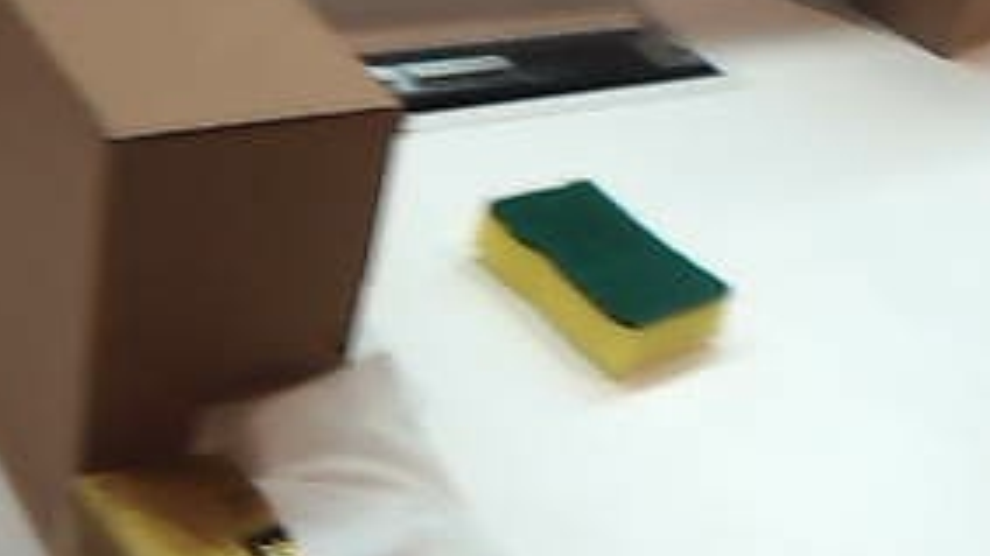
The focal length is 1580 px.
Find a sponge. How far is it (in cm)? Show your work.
Location: (624, 295)
Edges: (498, 201), (693, 348)
Size in the image = sqrt((693 - 498)^2 + (348 - 201)^2) = 244 px
Real size: about 11.2 cm
Distance from the camera = focal length * real size / size in the image = 1580 * 11.2 / 244 = 72.5 cm
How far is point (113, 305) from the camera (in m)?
0.451
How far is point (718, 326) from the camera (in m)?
0.726
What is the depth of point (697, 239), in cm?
80.6
